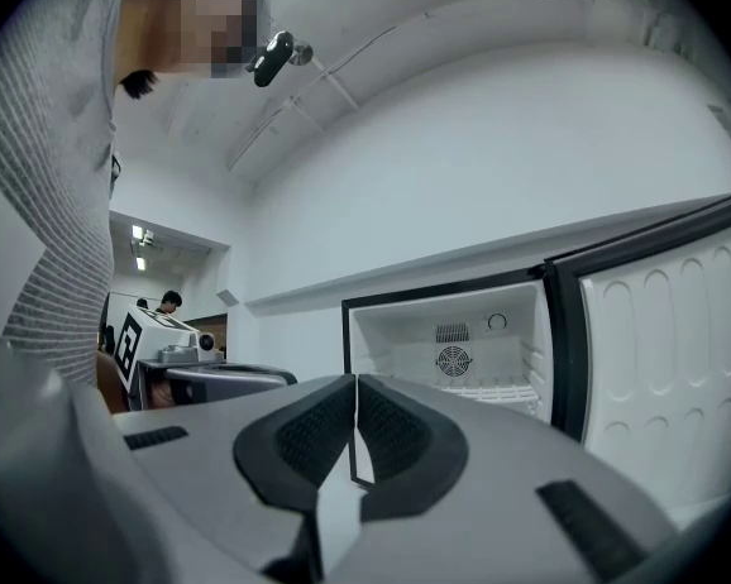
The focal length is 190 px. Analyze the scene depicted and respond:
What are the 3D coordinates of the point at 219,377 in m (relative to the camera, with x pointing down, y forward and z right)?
(0.059, 0.103, -0.097)

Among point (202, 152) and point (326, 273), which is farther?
point (202, 152)

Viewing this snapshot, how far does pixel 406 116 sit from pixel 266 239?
5.474 feet

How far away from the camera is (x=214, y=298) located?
8.300 ft

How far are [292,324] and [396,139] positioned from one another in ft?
5.298

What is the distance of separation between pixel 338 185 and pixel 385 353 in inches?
50.81

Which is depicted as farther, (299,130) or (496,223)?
(299,130)

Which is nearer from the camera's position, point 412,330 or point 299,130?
point 412,330

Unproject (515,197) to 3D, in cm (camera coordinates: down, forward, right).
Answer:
(-43.5, 72.1, 71.2)

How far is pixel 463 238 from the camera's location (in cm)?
83.9

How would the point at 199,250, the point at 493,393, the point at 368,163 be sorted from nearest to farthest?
the point at 493,393, the point at 368,163, the point at 199,250

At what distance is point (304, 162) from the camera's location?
165.6cm

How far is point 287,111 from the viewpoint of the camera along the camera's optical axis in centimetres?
136.0

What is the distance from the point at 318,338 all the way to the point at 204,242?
6.027 ft

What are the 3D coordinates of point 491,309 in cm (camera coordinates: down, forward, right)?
(4.5, 44.8, 32.4)

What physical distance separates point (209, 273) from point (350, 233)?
3247 mm

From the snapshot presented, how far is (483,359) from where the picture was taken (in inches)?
17.49

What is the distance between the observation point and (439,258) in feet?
3.050

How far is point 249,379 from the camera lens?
0.109 m

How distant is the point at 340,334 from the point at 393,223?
77.4cm

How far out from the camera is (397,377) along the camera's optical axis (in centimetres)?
56.3

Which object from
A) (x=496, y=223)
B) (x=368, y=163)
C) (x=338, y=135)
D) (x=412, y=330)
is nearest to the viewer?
(x=412, y=330)

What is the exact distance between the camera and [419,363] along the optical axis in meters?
0.535
